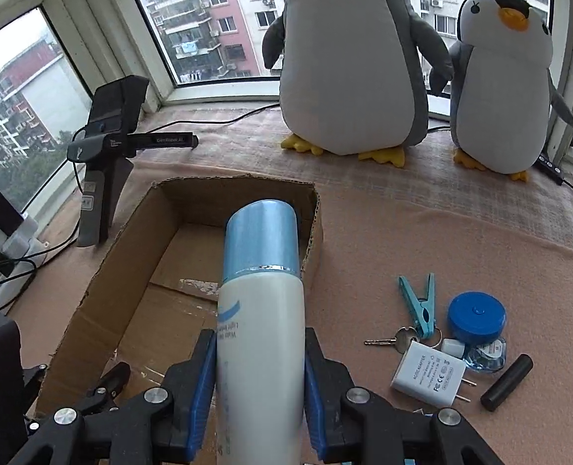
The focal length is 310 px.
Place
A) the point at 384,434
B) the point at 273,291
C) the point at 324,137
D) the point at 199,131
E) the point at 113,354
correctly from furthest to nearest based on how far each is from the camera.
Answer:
the point at 199,131 → the point at 324,137 → the point at 113,354 → the point at 273,291 → the point at 384,434

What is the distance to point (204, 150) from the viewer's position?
0.413 m

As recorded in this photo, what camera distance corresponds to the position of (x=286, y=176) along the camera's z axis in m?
0.345

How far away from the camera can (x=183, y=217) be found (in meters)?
0.310

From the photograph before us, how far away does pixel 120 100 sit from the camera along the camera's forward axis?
0.310 m

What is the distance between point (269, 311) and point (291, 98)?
290 millimetres

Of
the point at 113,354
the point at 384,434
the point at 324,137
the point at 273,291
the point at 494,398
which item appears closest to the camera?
the point at 384,434

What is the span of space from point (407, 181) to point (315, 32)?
18.1cm

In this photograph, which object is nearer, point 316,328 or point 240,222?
point 240,222

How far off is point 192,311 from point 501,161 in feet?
1.187

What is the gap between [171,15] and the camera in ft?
1.341

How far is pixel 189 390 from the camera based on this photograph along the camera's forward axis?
0.248ft

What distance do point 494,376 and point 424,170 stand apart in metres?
0.227

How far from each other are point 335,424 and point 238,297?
0.172 ft

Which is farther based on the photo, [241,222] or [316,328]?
[316,328]

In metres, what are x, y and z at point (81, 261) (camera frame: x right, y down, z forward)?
(-0.258, 0.032, 0.323)

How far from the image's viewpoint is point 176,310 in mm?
254

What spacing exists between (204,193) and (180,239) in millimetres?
60

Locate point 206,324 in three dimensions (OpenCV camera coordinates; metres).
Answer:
(-0.066, 0.077, 0.241)

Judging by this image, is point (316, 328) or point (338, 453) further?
point (316, 328)

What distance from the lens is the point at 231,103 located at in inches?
19.10

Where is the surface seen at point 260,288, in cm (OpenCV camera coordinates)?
(-0.9, 1.9, 10.0)

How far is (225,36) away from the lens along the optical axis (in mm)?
428
